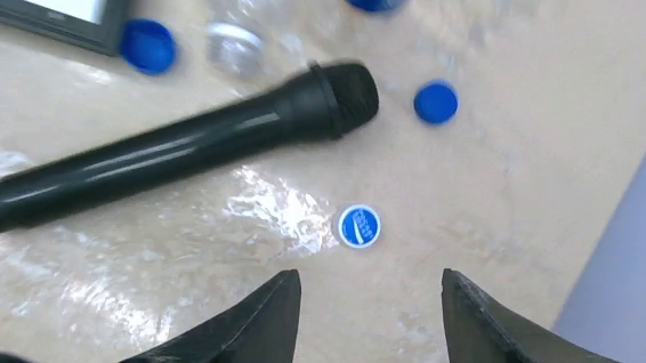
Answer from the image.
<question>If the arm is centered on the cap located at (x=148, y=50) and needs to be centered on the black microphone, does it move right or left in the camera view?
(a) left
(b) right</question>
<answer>b</answer>
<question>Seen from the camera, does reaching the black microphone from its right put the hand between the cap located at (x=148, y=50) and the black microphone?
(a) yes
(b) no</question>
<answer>b</answer>
